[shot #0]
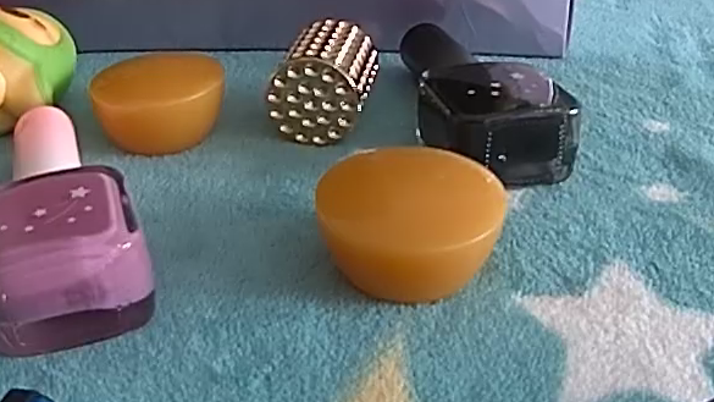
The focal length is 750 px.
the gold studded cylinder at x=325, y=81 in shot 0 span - 3.5 cm
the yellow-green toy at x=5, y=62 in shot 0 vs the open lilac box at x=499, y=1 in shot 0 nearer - the yellow-green toy
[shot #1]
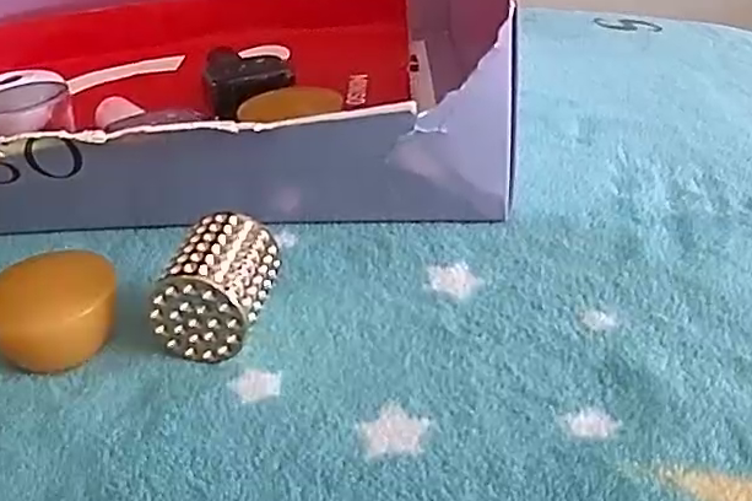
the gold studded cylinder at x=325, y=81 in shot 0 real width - 2.4 cm
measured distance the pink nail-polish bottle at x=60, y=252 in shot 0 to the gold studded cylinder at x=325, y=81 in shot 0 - 8.4 cm
